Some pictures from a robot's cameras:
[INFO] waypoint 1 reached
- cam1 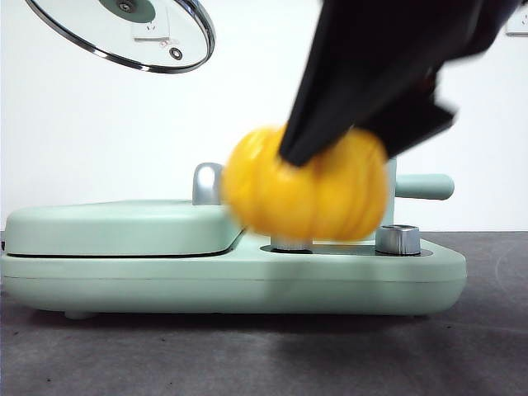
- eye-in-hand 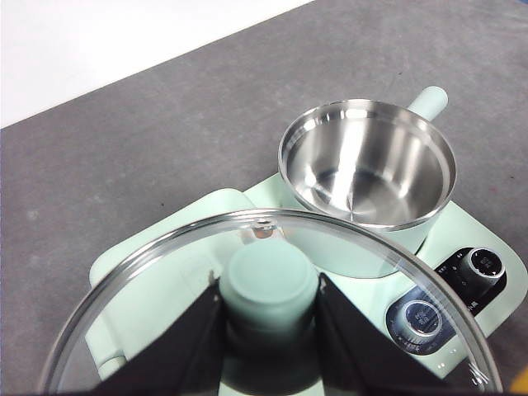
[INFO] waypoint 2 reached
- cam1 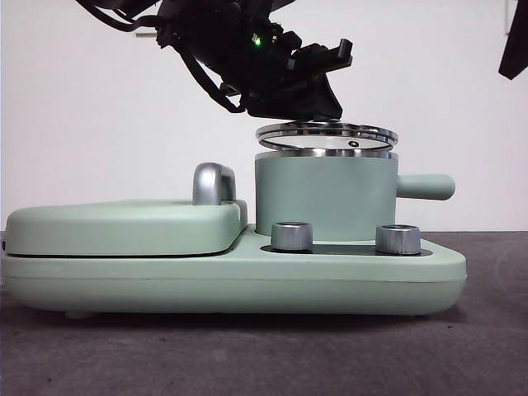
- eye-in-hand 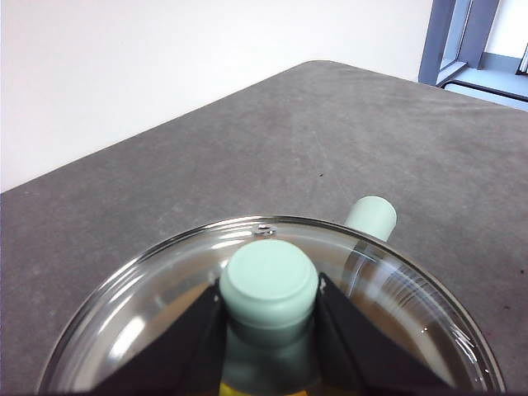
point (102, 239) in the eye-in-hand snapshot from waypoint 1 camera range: 455 mm
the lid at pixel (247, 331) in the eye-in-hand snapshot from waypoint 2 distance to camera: 103 mm
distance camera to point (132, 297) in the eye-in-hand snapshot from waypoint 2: 160 mm
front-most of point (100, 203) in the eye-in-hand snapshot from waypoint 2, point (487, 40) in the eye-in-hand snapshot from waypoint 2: point (100, 203) in the eye-in-hand snapshot from waypoint 2
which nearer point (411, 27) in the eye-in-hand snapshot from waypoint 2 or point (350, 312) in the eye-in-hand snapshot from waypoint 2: point (350, 312) in the eye-in-hand snapshot from waypoint 2
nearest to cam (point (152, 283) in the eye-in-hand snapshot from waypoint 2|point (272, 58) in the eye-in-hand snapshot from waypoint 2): point (152, 283) in the eye-in-hand snapshot from waypoint 2
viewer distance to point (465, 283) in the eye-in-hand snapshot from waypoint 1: 347 mm
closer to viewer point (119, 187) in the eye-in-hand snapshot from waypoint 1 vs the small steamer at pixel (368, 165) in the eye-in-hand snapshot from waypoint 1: the small steamer at pixel (368, 165) in the eye-in-hand snapshot from waypoint 1
